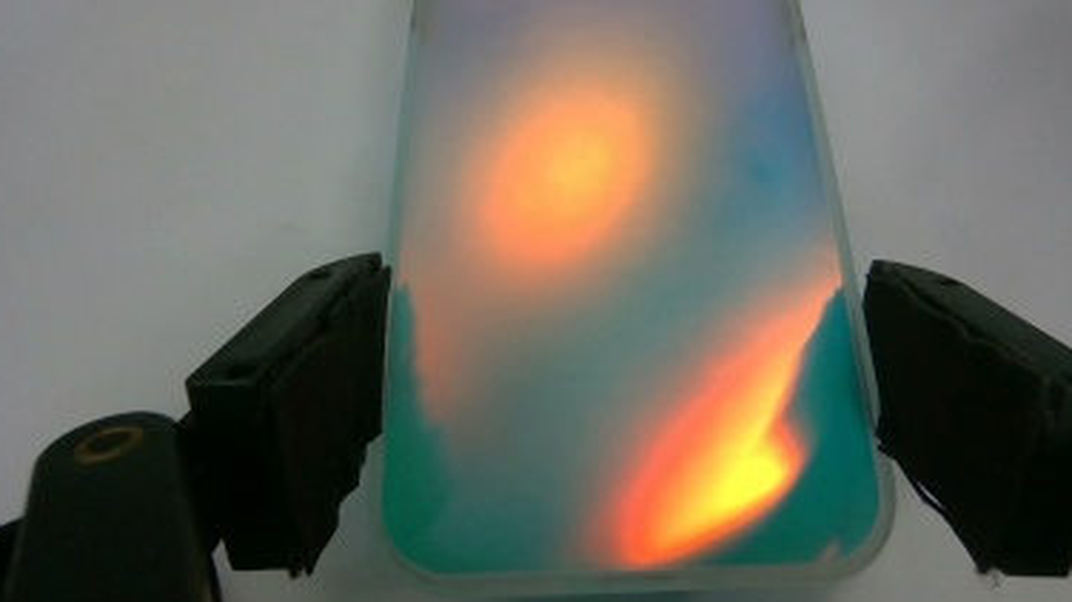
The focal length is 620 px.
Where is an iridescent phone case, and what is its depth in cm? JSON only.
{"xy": [628, 452], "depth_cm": 8.0}
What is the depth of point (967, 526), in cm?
7.1
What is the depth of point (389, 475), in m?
0.081
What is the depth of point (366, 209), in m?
0.122
